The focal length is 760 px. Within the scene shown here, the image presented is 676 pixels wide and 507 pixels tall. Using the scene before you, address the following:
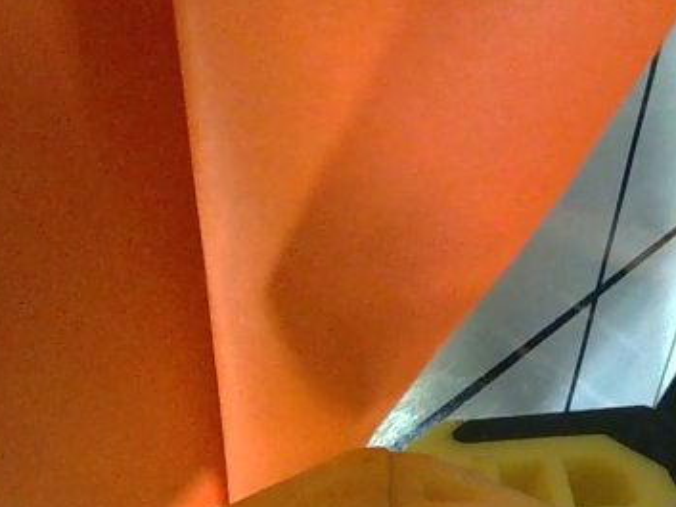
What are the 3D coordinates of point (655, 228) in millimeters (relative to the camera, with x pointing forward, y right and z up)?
(217, 93, 7)

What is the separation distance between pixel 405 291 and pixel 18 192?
0.048m

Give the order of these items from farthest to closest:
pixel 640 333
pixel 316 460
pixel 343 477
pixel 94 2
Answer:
1. pixel 640 333
2. pixel 316 460
3. pixel 343 477
4. pixel 94 2

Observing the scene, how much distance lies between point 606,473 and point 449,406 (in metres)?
0.039

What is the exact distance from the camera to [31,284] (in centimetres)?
6.9

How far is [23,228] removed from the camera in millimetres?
66

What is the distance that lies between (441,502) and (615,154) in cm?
11.8

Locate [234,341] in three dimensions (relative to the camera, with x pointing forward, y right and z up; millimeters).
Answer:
(86, -11, -10)

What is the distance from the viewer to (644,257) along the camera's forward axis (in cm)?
21.9

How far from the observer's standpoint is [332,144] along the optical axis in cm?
7.7

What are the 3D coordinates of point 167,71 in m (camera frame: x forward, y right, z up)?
(0.069, -0.016, 0.017)

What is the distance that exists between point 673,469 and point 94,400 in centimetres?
9.0

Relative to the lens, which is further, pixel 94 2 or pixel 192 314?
pixel 192 314

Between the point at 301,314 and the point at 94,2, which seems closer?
the point at 94,2

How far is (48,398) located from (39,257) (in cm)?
1.6

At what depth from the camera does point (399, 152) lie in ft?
0.267

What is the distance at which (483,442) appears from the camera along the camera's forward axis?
12.8cm

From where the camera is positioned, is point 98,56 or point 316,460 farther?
point 316,460

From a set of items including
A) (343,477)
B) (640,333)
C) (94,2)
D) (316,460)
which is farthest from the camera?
(640,333)

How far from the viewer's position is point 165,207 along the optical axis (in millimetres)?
75

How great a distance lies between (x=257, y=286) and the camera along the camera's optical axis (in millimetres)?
83

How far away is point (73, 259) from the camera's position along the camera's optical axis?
7.1 cm

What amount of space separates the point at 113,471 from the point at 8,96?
44 mm
